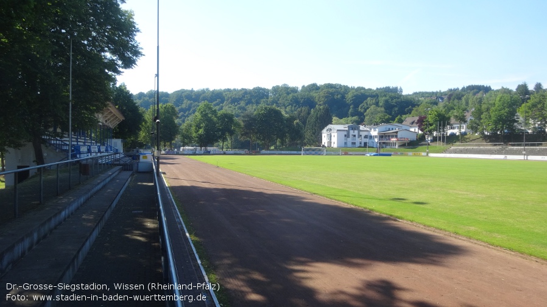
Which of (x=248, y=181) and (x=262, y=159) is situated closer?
(x=248, y=181)

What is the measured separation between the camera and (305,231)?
11273 mm

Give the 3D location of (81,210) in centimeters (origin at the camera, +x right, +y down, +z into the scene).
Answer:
(-611, 180, 1191)

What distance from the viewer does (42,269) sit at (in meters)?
6.39

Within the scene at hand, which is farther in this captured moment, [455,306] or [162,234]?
[162,234]

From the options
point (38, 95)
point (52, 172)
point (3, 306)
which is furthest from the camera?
point (38, 95)

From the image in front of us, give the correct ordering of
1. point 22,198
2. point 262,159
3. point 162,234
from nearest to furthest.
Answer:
point 162,234
point 22,198
point 262,159

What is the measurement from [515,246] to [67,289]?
10.5 meters

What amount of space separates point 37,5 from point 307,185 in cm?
1711

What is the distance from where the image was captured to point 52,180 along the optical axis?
1164 cm

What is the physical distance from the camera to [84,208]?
12281 mm

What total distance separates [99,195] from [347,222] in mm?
10071

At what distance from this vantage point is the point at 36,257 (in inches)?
278

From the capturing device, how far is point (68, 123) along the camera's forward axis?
917 inches

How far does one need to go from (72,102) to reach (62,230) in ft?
51.2

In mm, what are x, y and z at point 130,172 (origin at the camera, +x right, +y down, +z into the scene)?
(-11364, 1551, 29812)

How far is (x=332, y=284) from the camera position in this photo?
7.00 metres

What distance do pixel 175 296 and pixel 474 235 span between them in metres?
10.1

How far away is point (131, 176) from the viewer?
98.0 ft

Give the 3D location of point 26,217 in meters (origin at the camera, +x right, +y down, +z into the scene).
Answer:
(-5.70, 1.49, 8.65)

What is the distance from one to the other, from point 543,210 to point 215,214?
1329cm

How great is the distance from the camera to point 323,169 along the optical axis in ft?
134
